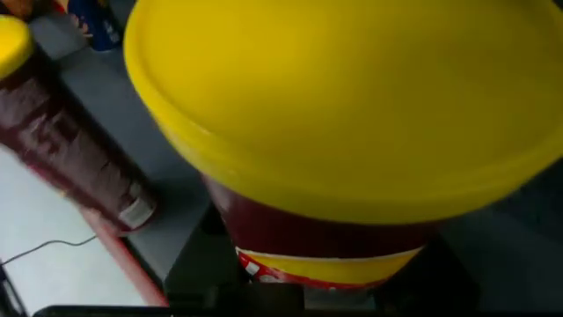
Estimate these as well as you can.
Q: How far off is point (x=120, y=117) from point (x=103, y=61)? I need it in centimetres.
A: 16.0 centimetres
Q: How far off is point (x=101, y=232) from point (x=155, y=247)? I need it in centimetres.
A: 6.7 centimetres
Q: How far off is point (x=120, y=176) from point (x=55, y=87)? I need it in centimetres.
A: 9.6 centimetres
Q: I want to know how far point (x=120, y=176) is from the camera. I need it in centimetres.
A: 25.2 centimetres
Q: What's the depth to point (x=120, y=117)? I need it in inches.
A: 16.4 inches
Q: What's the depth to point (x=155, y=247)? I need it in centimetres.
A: 29.7 centimetres
